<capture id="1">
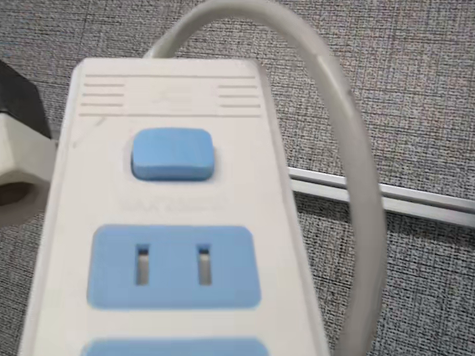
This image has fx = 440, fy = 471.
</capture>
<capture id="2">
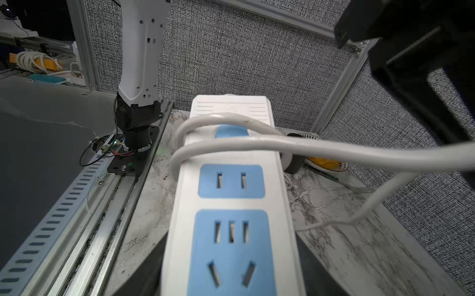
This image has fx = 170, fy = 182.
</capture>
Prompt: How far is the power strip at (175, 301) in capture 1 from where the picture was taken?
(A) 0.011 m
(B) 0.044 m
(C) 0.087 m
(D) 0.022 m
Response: C

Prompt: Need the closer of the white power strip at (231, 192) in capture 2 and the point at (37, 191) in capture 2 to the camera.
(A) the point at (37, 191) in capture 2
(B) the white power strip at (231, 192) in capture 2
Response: B

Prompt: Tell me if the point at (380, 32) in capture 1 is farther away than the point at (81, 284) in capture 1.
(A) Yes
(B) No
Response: A

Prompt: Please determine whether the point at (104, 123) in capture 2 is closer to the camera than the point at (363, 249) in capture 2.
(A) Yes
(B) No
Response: B

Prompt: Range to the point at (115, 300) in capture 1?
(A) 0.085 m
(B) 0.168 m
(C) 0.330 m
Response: A

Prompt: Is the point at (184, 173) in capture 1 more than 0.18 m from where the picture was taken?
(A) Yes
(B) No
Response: B

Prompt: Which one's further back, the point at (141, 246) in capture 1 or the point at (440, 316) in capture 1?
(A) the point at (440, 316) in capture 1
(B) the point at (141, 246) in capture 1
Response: A

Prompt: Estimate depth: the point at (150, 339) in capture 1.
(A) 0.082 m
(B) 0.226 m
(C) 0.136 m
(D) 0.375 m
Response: A

